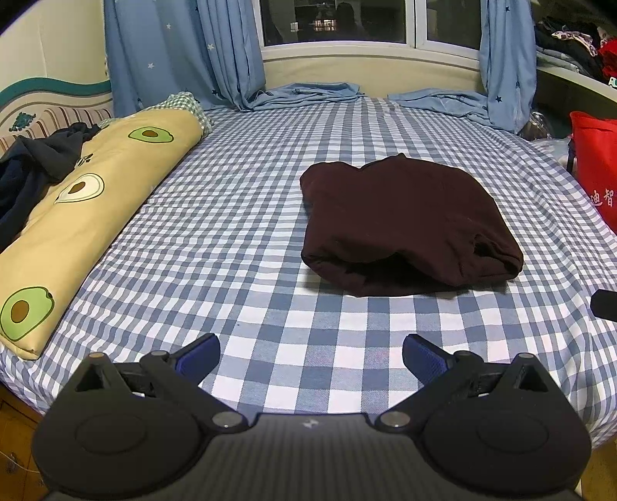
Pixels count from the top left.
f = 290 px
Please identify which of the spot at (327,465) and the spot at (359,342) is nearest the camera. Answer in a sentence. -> The closer one is the spot at (327,465).
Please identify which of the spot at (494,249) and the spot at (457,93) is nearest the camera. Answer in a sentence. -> The closer one is the spot at (494,249).
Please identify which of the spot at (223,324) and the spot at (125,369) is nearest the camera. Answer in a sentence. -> The closer one is the spot at (125,369).
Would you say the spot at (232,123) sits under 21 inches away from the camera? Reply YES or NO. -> NO
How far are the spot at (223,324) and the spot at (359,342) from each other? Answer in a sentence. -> It's about 6.7 inches.
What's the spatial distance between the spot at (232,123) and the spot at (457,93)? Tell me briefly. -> Best guess: 41.6 inches.
